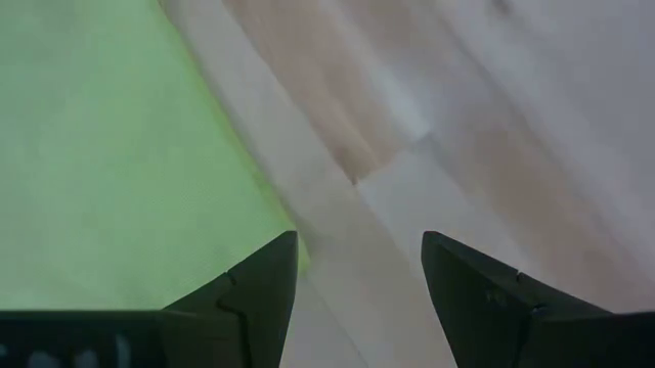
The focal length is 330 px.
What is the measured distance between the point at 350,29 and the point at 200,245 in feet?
0.420

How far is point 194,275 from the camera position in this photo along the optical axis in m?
0.166

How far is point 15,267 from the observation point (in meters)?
0.181

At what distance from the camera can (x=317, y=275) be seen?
0.517 ft

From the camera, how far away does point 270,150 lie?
161 mm

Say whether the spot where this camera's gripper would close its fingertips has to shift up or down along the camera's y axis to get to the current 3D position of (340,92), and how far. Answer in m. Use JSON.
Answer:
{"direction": "up", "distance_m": 0.063}

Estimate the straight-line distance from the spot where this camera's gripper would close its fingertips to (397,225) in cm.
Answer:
4.9

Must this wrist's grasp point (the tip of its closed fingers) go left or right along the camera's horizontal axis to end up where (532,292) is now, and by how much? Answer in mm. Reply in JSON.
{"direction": "right", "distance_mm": 29}

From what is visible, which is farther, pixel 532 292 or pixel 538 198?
pixel 538 198

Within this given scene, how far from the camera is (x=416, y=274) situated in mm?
152

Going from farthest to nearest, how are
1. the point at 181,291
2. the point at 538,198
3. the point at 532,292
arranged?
the point at 181,291 > the point at 538,198 > the point at 532,292

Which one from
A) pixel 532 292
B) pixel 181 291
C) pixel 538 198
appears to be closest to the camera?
pixel 532 292

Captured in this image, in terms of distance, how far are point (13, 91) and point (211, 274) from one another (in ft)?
0.494

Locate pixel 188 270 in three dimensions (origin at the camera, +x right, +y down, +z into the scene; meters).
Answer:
(-0.071, 0.042, 0.166)

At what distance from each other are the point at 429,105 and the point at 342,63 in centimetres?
4.5

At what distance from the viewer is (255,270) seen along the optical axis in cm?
7.5

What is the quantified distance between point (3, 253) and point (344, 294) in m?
0.190

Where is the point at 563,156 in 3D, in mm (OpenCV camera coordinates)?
(102, -13, 143)

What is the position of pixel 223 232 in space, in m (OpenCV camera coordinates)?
(-0.052, 0.023, 0.163)

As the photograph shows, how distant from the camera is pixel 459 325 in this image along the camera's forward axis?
8.3 cm

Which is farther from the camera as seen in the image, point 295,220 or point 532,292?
point 295,220

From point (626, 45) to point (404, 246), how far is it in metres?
0.128

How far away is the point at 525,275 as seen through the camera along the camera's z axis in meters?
0.073

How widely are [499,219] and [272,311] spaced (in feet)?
0.374

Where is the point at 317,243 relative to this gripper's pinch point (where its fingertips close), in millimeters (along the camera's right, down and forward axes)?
(-16, 9, 49)

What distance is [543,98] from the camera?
5.69 inches
